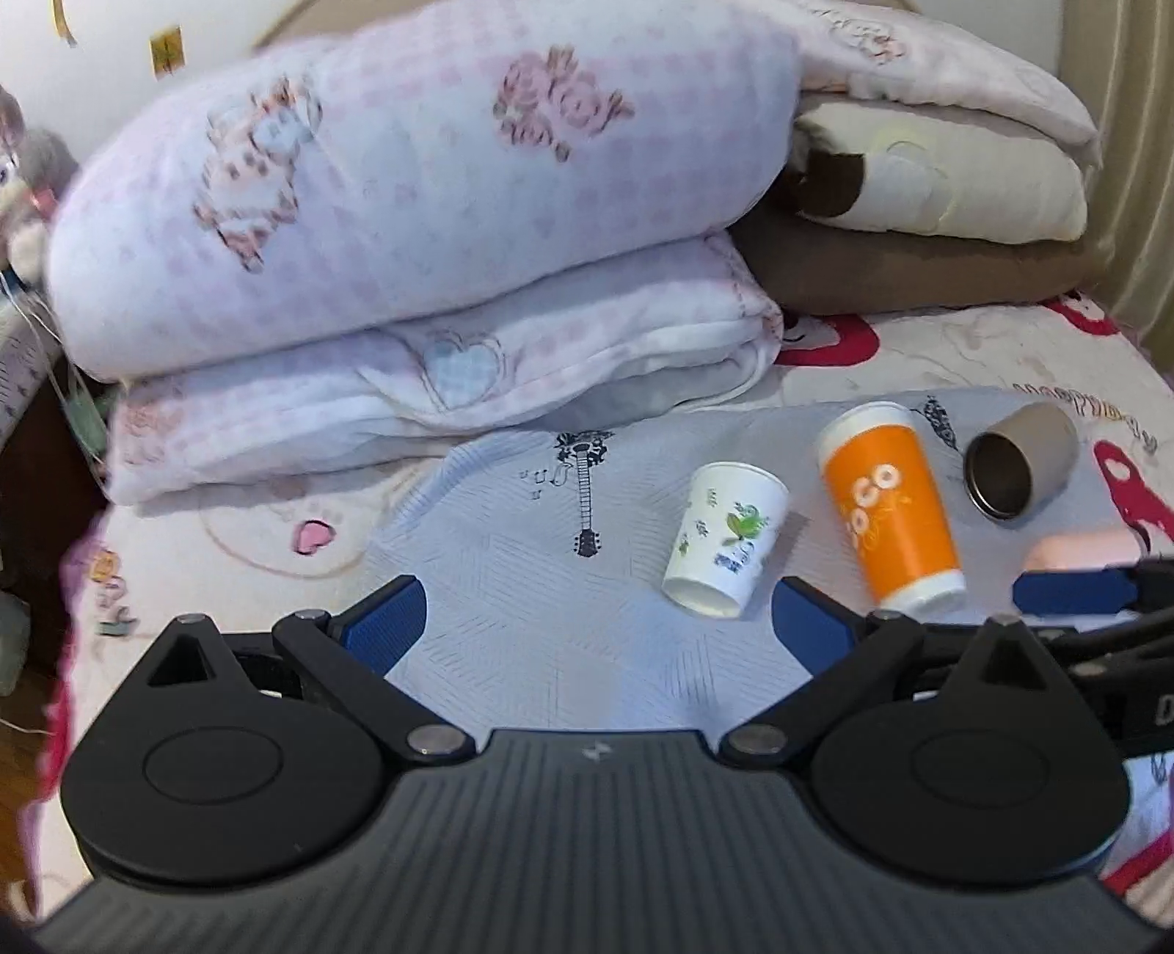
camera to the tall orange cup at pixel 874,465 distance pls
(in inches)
12.3 in from the camera.
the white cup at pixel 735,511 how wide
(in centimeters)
The white cup at pixel 735,511: about 5.5 cm.
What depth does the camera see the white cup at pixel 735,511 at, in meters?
Estimated at 0.310 m.
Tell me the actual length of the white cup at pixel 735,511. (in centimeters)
That's around 9.8 cm.
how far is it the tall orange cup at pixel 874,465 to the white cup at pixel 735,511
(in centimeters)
Estimated: 9.7 cm.
